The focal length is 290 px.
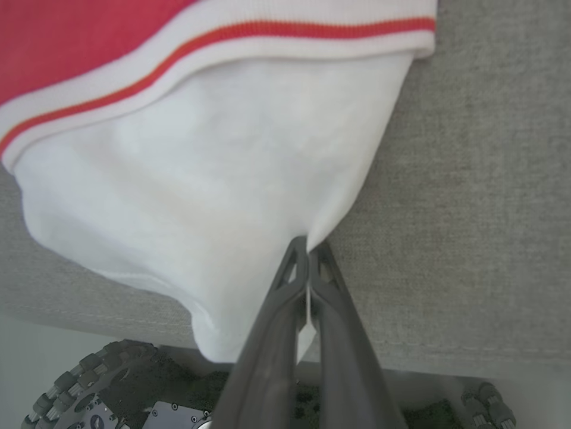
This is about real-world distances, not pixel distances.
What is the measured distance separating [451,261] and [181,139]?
9.2 cm

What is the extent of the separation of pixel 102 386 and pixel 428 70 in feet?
1.591

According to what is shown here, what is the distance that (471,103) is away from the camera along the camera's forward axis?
0.069m

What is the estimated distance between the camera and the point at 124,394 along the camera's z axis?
1.245 ft

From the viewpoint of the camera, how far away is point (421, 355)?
0.103 m

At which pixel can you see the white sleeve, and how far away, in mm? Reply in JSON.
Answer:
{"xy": [206, 190], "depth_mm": 99}

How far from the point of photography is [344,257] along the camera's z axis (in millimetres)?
96

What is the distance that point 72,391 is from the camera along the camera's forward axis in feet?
1.233

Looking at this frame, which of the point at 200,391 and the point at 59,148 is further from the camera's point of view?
the point at 200,391

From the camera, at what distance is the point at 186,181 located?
99mm

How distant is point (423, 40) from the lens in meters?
0.068

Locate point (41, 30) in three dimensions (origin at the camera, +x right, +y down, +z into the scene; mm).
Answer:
(-83, -62, 103)

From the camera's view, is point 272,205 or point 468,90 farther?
point 272,205

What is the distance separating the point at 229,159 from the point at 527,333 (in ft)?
0.365

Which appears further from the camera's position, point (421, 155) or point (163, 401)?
point (163, 401)

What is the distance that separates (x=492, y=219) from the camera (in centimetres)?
7.5

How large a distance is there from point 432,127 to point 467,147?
10mm

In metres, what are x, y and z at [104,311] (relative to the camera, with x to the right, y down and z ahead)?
(-0.092, 0.050, 0.158)
